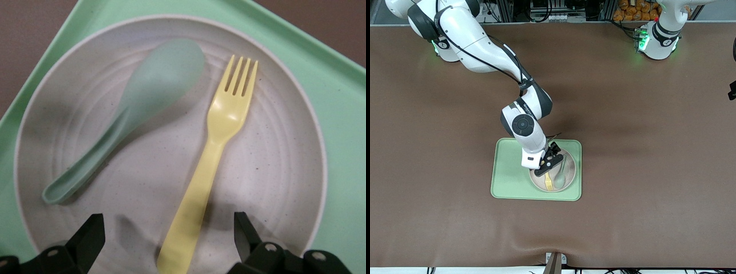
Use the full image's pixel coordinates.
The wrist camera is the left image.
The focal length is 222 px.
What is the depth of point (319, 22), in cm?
16.0
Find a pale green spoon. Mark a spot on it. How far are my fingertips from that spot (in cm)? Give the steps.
Where the fingertips would meet: at (169, 218), depth ≈ 16.4 cm
Pale green spoon: at (149, 97), depth ≈ 14.3 cm
Forward = object depth - fingertip depth = 14.3 - 16.4 = -2.1 cm
Right of the fingertips ≈ -1.2 cm
Down from the fingertips ≈ -8.6 cm
Straight-line distance = √(forward² + right² + down²) = √((-2.1)² + (-1.2)² + (-8.6)²) = 8.9 cm
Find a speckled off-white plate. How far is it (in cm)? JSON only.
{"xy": [274, 170], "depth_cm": 15.4}
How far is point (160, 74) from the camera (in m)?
0.140
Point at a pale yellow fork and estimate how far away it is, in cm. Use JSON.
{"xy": [220, 142], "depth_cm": 15.2}
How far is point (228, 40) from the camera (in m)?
0.142
